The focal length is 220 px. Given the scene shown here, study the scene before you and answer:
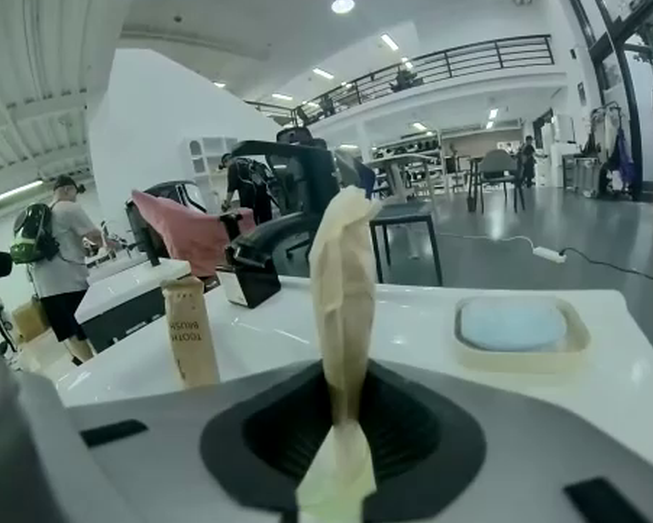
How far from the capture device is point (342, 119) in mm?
5459

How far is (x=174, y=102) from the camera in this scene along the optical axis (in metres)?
2.56

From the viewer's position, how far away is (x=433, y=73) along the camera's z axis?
4.02m

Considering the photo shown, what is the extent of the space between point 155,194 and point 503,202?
4350mm

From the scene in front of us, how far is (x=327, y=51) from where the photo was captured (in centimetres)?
510.7

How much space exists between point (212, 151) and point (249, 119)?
1.16 m

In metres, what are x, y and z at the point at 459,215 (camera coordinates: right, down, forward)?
(1.667, -0.580, 2.407)

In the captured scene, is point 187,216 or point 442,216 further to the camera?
point 442,216

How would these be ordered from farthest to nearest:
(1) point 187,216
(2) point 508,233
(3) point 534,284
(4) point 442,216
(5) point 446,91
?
(5) point 446,91 → (4) point 442,216 → (2) point 508,233 → (1) point 187,216 → (3) point 534,284

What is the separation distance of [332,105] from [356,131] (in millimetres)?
1229

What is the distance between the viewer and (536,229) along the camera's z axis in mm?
1402

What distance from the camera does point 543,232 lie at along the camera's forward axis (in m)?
1.31

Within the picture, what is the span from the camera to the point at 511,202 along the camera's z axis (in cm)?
250.3

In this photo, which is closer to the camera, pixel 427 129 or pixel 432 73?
pixel 432 73

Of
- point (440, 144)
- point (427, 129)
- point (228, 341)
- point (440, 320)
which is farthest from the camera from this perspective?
point (427, 129)

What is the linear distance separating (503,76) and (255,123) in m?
5.25

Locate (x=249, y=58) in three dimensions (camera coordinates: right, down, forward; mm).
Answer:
(-2559, -6262, 5150)

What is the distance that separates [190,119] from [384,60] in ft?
21.36

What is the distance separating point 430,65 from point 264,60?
16.551 ft

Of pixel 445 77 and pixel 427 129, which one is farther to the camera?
pixel 427 129

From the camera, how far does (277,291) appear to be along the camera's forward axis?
350mm

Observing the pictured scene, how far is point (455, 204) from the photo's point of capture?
305.8 cm

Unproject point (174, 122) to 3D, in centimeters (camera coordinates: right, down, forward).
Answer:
(-235.1, -205.8, 263.1)
